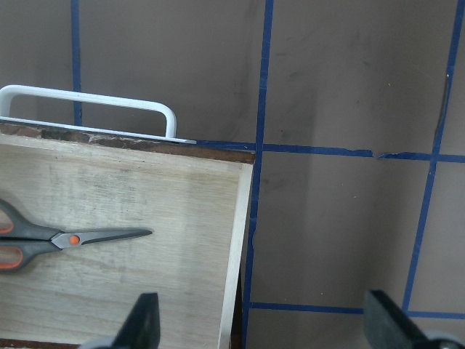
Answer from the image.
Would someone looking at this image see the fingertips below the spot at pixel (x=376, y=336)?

nope

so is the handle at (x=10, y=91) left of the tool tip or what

yep

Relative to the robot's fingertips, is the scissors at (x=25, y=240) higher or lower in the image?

higher

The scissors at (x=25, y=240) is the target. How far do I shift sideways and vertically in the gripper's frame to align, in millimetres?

left: 224 millimetres, down: 24 millimetres

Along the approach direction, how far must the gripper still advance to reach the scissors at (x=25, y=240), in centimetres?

approx. 17.8 centimetres

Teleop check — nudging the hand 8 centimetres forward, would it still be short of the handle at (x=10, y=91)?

yep

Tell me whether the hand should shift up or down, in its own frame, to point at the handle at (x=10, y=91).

up

